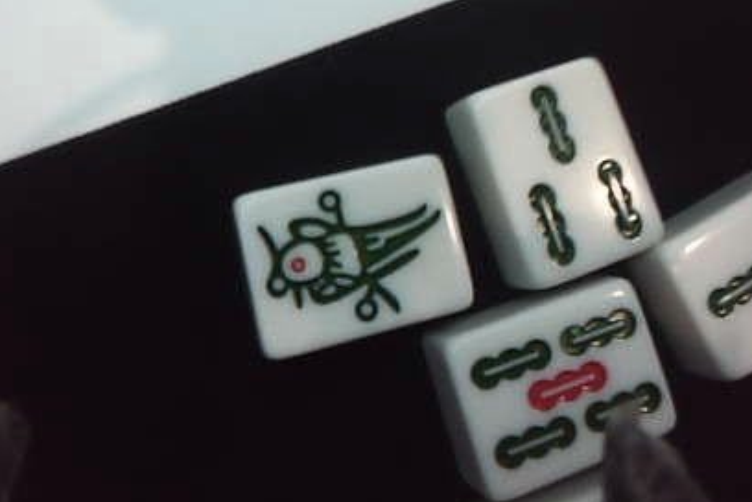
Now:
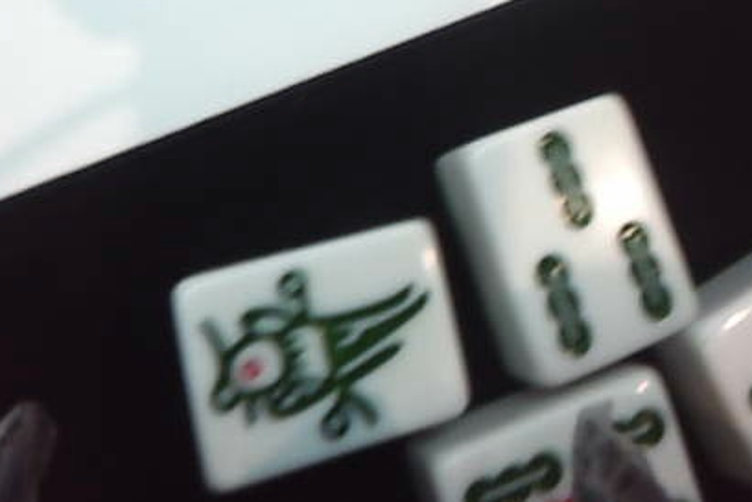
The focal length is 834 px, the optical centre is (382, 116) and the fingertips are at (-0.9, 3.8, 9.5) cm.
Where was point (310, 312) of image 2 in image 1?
[344, 223]
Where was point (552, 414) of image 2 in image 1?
[540, 310]
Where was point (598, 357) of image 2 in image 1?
[580, 266]
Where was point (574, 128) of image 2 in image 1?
[559, 83]
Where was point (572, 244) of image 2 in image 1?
[558, 176]
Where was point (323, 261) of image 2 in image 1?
[354, 183]
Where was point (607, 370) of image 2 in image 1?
[587, 277]
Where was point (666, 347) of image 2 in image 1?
[636, 261]
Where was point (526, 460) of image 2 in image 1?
[521, 345]
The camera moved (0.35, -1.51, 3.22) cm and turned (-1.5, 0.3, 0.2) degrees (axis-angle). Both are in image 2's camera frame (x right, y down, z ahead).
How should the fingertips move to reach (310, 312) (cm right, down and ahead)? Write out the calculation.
Same point in image 1: (344, 223)
Lens distortion: small
Without the rotation = (344, 223) rotated by (1.5, -0.3, -0.2) degrees = (340, 201)
Parallax in y = 201 - 312 = -111 px
Pixels from centre = 201 - 116 = 85 px
Depth = (focal length * move down - pixels from centre * move ahead) / parallax = (834 * (-1.51) - 85 * 3.22) / (-111) = (-1259.34 - 273.7) / (-111) = -1533.04 / (-111) = 13.8 cm
Right of the camera = (x - centre x) * depth / focal length = (310 - 382) * 13.8 / 834 = -1.2 cm
Down from the camera = (y - centre y) * depth / focal length = (312 - 116) * 13.8 / 834 = 3.2 cm
Offset = (right, down, depth) - fingertips = (-1.2, 3.2, 13.8) - (-0.9, 3.8, 9.5) = (-0.3, -0.6, 4.3) cm
Would closing now pinch that exact spot? no
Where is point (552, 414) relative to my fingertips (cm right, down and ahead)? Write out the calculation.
Same point in image 1: (540, 310)
Lens distortion: small
Without the rotation = (540, 310) rotated by (1.5, -0.3, -0.2) degrees = (535, 286)
Parallax in y = 286 - 414 = -128 px
Pixels from centre = 286 - 116 = 170 px
Depth = (focal length * move down - pixels from centre * move ahead) / parallax = (834 * (-1.51) - 170 * 3.22) / (-128) = (-1259.34 - 547.4) / (-128) = -1806.74 / (-128) = 14.1 cm
Right of the camera = (x - centre x) * depth / focal length = (552 - 382) * 14.1 / 834 = 2.9 cm
Down from the camera = (y - centre y) * depth / focal length = (414 - 116) * 14.1 / 834 = 5.0 cm
Offset = (right, down, depth) - fingertips = (2.9, 5.0, 14.1) - (-0.9, 3.8, 9.5) = (3.8, 1.2, 4.6) cm
Would closing now pinch that exact spot? no
